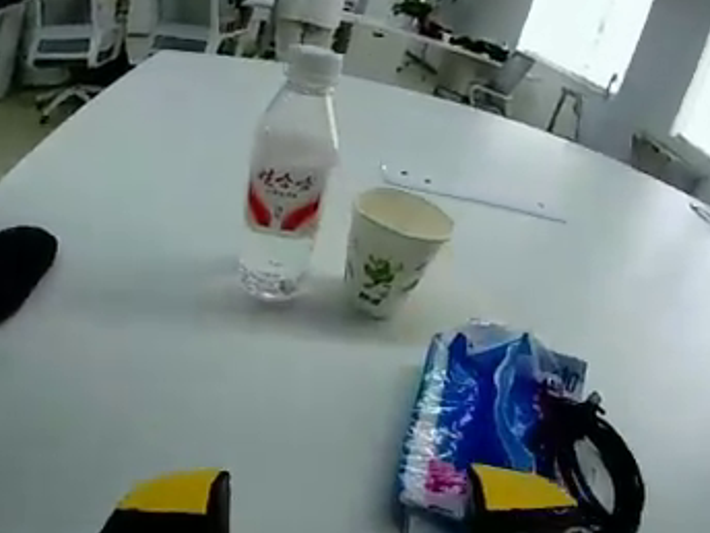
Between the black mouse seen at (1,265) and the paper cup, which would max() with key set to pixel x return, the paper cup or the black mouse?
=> the paper cup
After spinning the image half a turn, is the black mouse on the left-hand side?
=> no
